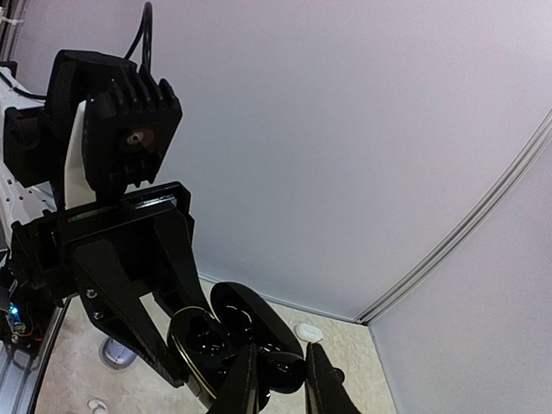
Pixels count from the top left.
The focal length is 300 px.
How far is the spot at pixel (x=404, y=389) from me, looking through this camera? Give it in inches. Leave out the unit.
22.8
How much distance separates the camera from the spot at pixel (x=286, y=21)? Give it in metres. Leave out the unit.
0.374
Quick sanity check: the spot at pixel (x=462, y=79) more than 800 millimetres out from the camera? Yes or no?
no
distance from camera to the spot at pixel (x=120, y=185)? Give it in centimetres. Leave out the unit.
12.0
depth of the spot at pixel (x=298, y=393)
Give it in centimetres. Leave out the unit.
46.6
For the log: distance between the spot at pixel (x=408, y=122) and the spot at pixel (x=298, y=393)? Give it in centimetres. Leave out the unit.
53.9
